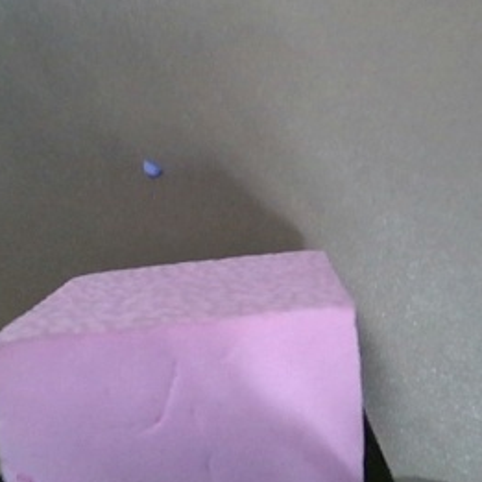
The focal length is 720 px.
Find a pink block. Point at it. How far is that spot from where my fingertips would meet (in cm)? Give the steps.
Where the fingertips would meet: pixel (206, 433), depth ≈ 16.4 cm
Pink block: pixel (178, 414), depth ≈ 11.4 cm
Forward = object depth − fingertip depth = 11.4 − 16.4 = -5.0 cm
Right of the fingertips ≈ -0.1 cm
Down from the fingertips ≈ -2.1 cm
Distance = √(forward² + right² + down²) = √((-5.0)² + (-0.1)² + (-2.1)²) = 5.4 cm
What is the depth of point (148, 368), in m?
0.114
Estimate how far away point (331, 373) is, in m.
0.114
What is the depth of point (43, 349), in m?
0.114
